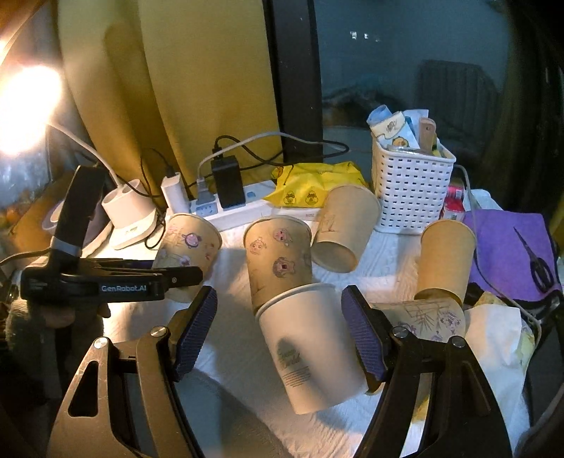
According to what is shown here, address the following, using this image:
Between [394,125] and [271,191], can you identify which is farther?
[271,191]

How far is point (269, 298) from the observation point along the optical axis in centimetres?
16.1

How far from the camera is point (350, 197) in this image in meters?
0.234

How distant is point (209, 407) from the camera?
0.427 ft

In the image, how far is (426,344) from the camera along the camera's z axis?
0.066 m

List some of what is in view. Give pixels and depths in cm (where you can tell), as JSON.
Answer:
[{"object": "purple cloth", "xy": [504, 249]}, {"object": "white basket", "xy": [411, 187], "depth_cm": 22.3}, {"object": "flowered cup", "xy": [279, 257], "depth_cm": 18.2}, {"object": "white paper cup", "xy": [307, 349], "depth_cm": 11.9}]

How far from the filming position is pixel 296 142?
325 millimetres

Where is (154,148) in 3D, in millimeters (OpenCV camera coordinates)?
(-204, -134, 295)

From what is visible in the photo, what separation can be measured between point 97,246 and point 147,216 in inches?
4.71

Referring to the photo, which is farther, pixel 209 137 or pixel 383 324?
pixel 209 137

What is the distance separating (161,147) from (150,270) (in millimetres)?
240

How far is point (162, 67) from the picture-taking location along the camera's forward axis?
7.96 inches

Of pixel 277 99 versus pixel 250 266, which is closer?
pixel 250 266

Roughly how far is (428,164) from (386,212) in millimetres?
84

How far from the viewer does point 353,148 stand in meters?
0.357

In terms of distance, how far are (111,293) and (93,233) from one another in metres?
0.300

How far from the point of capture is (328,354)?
11.5 centimetres

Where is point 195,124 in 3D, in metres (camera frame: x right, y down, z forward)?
(-0.121, -0.154, 0.272)
